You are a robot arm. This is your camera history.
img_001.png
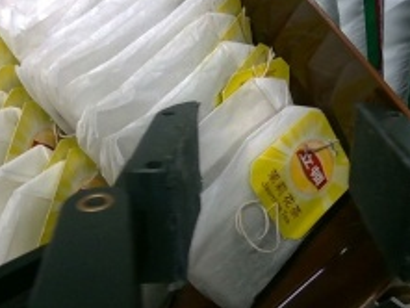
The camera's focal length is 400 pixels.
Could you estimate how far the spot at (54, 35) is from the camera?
approximately 10.1 centimetres

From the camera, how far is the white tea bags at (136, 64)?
approximately 10.2 centimetres

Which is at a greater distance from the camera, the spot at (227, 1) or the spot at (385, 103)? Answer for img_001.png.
the spot at (227, 1)

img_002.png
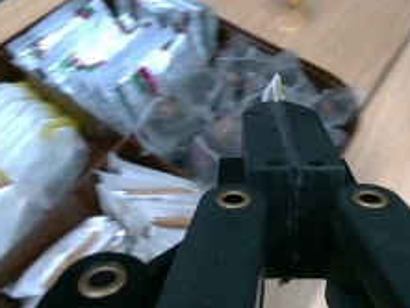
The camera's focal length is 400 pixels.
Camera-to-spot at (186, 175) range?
approximately 25.8 centimetres

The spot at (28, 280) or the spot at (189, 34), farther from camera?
the spot at (189, 34)

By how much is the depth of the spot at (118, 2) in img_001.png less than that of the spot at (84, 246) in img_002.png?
14.0 centimetres

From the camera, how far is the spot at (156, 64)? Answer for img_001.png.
approximately 10.1 centimetres

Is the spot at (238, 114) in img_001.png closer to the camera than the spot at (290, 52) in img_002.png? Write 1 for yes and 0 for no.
1

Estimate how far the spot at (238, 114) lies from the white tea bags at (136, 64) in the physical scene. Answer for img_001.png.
approximately 2.9 centimetres

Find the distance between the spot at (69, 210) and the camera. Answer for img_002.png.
approximately 26.3 centimetres

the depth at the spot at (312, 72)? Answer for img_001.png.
approximately 10.9 centimetres

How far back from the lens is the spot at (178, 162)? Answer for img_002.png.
approximately 26.5 centimetres

